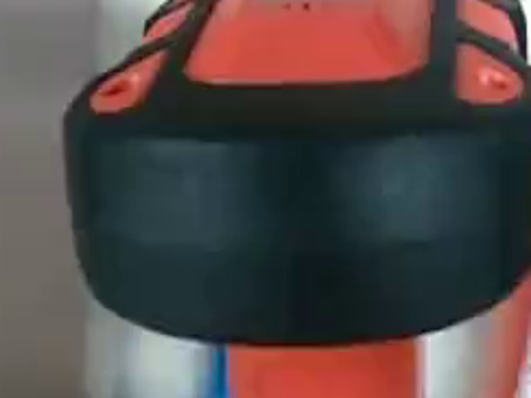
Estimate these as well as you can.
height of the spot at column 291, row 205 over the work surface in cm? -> about 25.0 centimeters
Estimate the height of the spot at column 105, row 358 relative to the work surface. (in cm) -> about 0.0 centimeters
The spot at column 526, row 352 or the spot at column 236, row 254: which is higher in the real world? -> the spot at column 236, row 254
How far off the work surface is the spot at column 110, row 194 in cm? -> about 24.6 centimeters
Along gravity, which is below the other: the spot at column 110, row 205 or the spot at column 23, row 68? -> the spot at column 23, row 68
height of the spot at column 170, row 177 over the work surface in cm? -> about 24.9 centimeters
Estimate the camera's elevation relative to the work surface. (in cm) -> about 32.9 centimeters
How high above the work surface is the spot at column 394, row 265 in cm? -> about 24.9 centimeters
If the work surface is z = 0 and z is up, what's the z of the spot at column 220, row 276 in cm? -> about 25.0 centimeters
